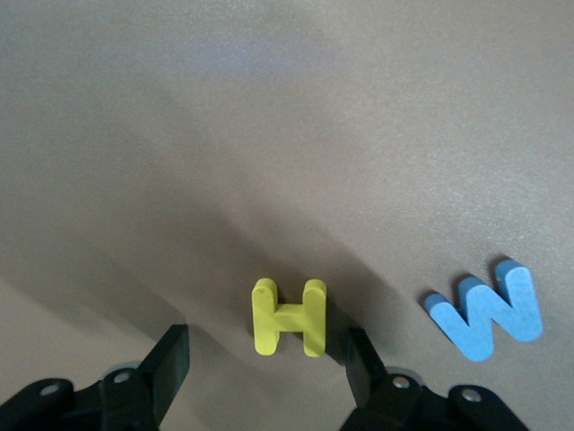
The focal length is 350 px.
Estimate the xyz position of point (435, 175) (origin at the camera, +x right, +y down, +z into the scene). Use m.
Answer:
(0.053, -0.016, 0.126)

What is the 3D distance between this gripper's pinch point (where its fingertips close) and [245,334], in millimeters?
20

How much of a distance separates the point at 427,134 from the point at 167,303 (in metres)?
0.125

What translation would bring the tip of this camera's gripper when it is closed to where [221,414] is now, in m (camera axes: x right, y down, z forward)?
(-0.022, 0.031, 0.000)

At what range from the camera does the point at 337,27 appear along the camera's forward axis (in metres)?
0.116

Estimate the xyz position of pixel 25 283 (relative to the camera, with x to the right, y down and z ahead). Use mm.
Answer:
(-118, 29, 154)

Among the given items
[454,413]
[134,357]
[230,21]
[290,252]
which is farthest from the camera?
[134,357]

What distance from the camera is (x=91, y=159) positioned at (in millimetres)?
136

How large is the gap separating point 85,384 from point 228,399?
70mm

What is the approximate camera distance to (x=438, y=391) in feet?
0.494

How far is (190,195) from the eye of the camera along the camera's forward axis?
13.6 centimetres

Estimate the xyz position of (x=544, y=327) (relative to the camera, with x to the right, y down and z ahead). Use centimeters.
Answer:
(10.2, 4.3, 13.8)

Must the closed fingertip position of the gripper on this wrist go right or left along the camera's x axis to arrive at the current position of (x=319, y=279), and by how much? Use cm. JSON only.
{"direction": "right", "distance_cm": 2.2}

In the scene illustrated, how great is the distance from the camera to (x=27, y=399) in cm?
10.0

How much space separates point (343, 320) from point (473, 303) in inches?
1.98

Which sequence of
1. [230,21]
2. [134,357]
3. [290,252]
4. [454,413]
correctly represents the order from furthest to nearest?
[134,357], [290,252], [230,21], [454,413]

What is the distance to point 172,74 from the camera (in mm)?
125

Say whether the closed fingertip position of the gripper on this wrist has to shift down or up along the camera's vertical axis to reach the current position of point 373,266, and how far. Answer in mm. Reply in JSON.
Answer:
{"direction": "up", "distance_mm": 44}

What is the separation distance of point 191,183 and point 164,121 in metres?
0.025

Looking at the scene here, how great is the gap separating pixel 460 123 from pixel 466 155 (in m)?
0.012

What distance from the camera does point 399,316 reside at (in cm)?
14.2

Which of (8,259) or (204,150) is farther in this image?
(8,259)

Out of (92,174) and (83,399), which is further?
(92,174)

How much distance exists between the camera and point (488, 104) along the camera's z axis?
4.65 inches

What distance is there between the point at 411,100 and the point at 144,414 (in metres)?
0.125

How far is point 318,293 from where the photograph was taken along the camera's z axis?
0.135 meters
